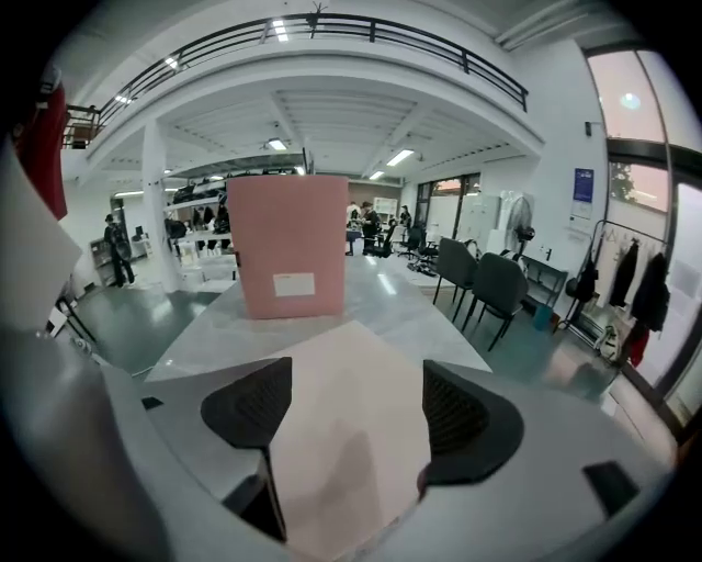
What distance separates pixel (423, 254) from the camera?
roughly 4.112 metres
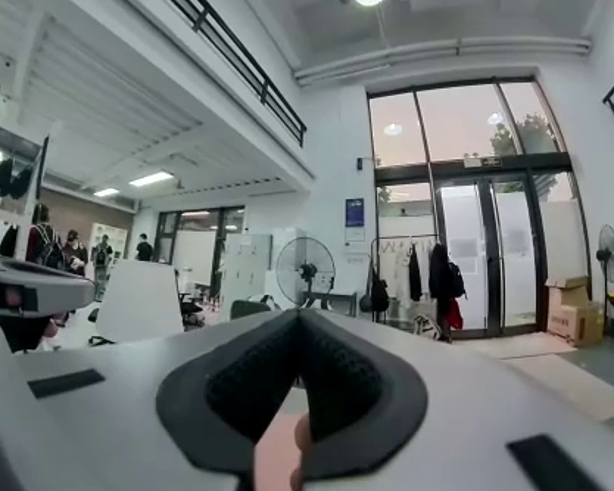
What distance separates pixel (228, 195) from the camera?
roughly 4.476 metres
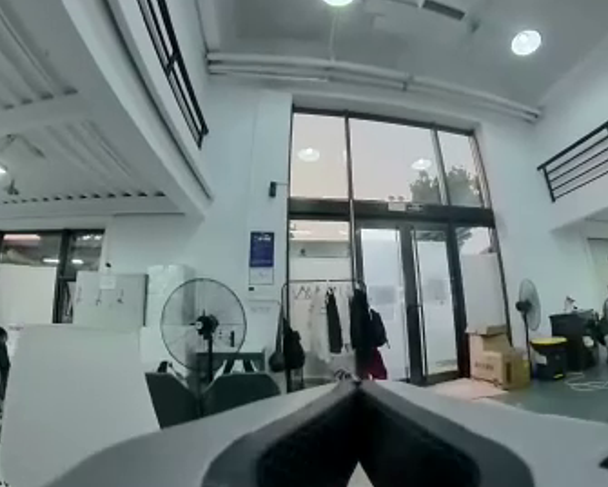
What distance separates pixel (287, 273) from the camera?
roughly 3.570 metres
